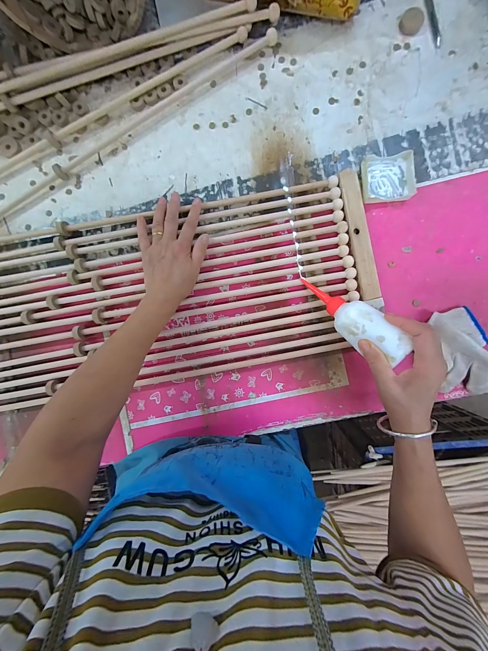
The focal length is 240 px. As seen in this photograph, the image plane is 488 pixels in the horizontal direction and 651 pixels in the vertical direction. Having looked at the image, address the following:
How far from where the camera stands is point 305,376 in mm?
406

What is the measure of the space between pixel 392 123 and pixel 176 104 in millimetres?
368

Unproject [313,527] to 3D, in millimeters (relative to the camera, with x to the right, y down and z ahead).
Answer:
(63, 183, 215)

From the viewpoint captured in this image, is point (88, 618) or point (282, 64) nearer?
point (88, 618)

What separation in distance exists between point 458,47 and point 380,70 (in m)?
0.12

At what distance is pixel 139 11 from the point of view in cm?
37.9

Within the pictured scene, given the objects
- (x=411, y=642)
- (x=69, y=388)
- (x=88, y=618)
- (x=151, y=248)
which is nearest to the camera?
(x=88, y=618)

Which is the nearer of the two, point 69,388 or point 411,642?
point 411,642

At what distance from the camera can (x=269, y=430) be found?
0.41 metres

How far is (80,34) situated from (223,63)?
0.786 feet

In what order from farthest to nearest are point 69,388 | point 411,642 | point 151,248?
point 151,248
point 69,388
point 411,642

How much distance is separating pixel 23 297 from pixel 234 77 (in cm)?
53.1

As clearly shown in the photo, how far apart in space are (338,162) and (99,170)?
41.8 centimetres

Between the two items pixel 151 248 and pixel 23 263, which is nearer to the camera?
pixel 151 248

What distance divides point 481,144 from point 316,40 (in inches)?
12.75

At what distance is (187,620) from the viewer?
0.509 feet

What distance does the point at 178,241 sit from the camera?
376 mm

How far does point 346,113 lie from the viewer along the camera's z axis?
399 millimetres

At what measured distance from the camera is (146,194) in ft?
1.38

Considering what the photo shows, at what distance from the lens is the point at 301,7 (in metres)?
0.38

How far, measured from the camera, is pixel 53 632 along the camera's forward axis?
5.52 inches

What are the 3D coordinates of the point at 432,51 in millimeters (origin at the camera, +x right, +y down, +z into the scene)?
(307, -448, 387)

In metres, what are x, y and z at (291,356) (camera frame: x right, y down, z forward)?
(0.082, 0.053, 0.405)
